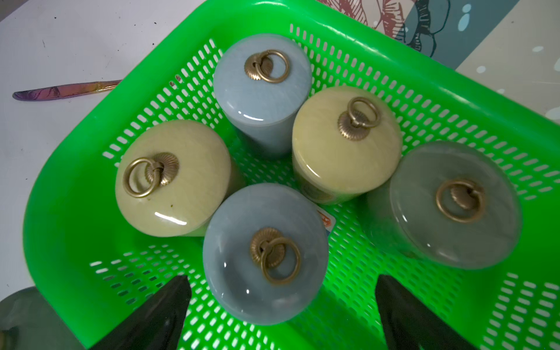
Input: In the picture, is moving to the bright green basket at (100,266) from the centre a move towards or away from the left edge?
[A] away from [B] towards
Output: [B] towards
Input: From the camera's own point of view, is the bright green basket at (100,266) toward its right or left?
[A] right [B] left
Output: [B] left
